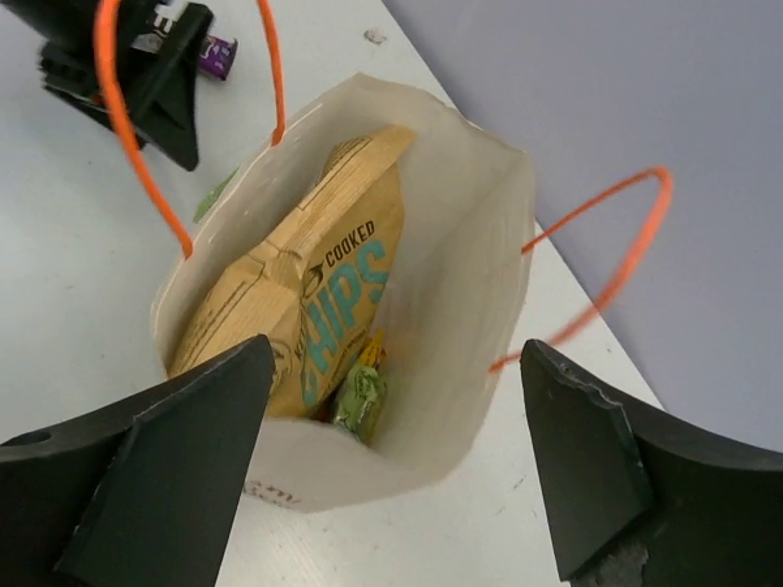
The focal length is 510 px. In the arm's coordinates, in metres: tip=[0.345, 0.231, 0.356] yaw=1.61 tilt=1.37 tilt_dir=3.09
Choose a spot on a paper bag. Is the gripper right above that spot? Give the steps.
Paper bag: pixel (450, 306)
Spot straight below the gripper: (256, 479)
Offset right in the image ≈ 0.097 m
Offset up in the image ≈ 0.101 m
Image right, in the arm's axes = (cos(yaw), sin(yaw)) = (cos(1.61), sin(1.61)) = (-0.039, 0.999)
Image up, in the arm's axes = (-sin(yaw), cos(yaw)) = (-0.999, -0.039)
Move = offset right × image right + offset up × image up = 0.097 × (-0.039, 0.999) + 0.101 × (-0.999, -0.039) = (-0.105, 0.093) m
Target = tip + move = (0.345, 0.231) + (-0.105, 0.093) = (0.240, 0.324) m
Length of the move = √((-0.105)² + 0.093²) = 0.140 m
Lined up (within 0.02 m)? 0.140 ≥ 0.02, so no
